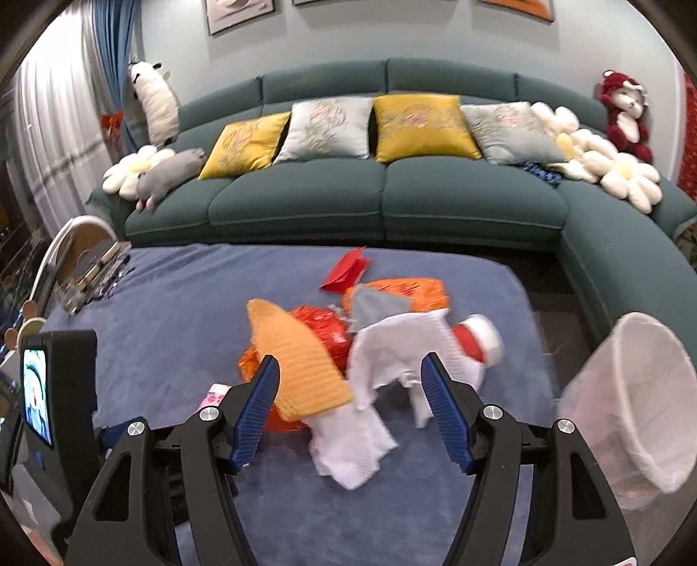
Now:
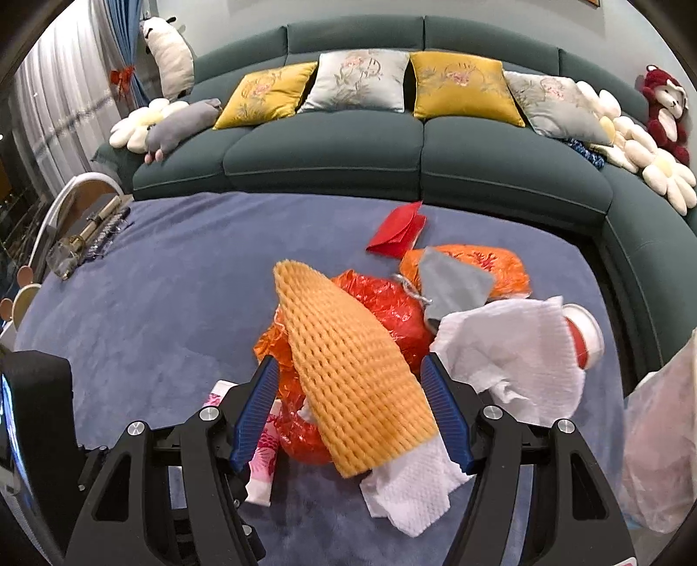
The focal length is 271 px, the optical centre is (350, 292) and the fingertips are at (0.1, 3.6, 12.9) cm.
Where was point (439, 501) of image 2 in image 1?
[369, 464]
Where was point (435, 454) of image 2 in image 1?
[363, 428]
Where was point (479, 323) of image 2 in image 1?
[382, 332]
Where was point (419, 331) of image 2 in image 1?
[345, 342]
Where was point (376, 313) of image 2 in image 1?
[316, 332]
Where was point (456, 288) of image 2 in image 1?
[379, 311]
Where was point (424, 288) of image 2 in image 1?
[353, 312]
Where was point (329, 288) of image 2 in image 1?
[283, 317]
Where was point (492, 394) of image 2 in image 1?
[400, 382]
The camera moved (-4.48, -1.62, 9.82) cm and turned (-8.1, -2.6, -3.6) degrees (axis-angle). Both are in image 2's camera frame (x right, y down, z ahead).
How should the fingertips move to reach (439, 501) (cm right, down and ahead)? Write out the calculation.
Same point in image 1: (369, 464)
Lens distortion: too large to triangulate
Depth ≈ 14.2 cm
Right of the camera ≈ 6.4 cm
Down from the camera ≈ 14.9 cm
Offset = (right, down, depth) - fingertips = (6.4, 14.9, 14.2) - (0.1, 3.6, 12.9) = (6.3, 11.3, 1.3) cm
Would closing now pinch that exact spot? no
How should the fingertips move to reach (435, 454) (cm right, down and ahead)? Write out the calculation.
Same point in image 1: (363, 428)
Lens distortion: too large to triangulate
Depth ≈ 16.6 cm
Right of the camera ≈ 6.2 cm
Down from the camera ≈ 12.0 cm
Offset = (right, down, depth) - fingertips = (6.2, 12.0, 16.6) - (0.1, 3.6, 12.9) = (6.1, 8.4, 3.7) cm
Would closing now pinch that exact spot? no
